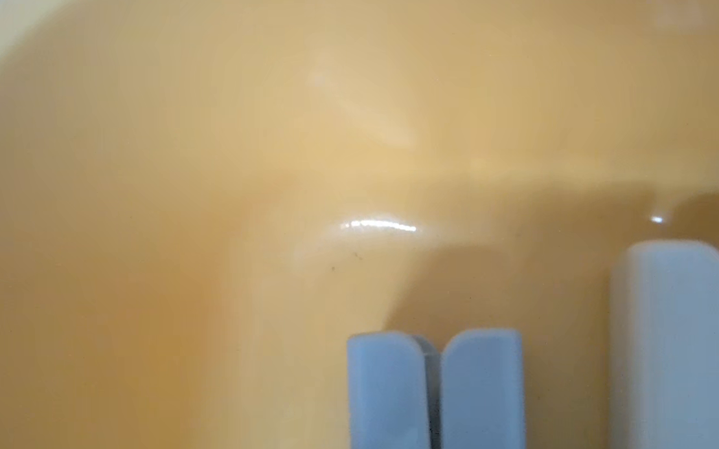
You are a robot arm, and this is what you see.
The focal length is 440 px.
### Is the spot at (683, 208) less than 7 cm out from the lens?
No

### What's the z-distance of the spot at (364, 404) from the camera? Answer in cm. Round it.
Approx. 8 cm

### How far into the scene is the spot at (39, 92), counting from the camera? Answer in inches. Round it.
Approx. 3 in

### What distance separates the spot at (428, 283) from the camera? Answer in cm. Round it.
Approx. 11 cm

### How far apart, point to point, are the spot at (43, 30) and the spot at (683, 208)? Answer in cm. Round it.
Approx. 11 cm

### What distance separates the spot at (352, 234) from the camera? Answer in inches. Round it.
Approx. 4 in

